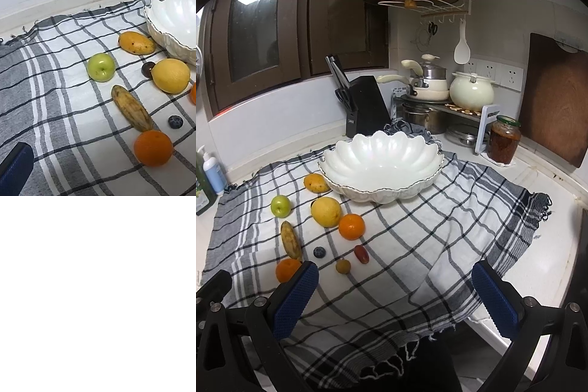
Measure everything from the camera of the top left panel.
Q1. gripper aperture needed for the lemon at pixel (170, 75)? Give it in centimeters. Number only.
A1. 6.0

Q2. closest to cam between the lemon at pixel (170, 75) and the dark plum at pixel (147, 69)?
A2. lemon

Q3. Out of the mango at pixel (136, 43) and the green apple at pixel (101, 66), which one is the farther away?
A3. mango

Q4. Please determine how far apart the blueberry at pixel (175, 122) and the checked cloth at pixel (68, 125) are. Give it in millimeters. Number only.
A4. 155

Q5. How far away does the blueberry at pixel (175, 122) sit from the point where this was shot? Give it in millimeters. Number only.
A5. 289

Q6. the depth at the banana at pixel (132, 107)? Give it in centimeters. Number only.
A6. 29.5

